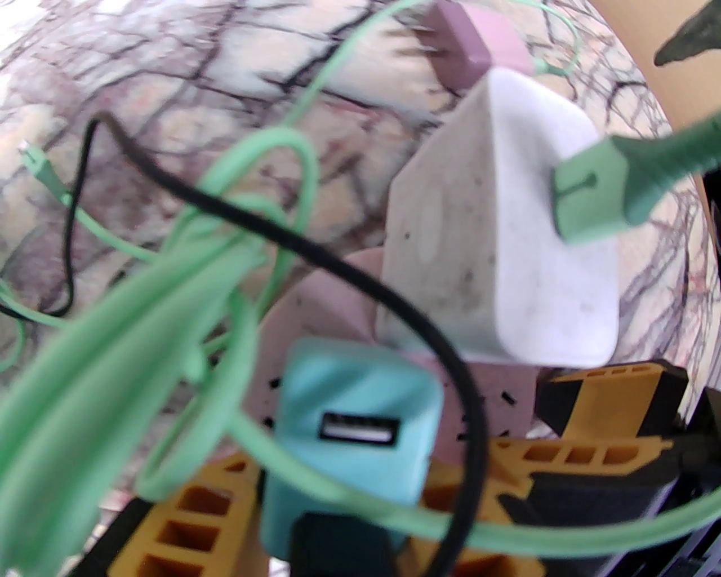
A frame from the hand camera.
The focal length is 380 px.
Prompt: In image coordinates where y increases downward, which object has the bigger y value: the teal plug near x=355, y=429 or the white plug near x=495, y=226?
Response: The teal plug

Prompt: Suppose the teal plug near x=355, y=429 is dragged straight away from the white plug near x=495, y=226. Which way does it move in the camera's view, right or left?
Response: Left

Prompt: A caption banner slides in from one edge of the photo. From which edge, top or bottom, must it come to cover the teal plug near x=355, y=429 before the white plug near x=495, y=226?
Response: Bottom

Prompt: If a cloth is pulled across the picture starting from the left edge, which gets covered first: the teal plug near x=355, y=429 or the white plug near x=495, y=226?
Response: The teal plug

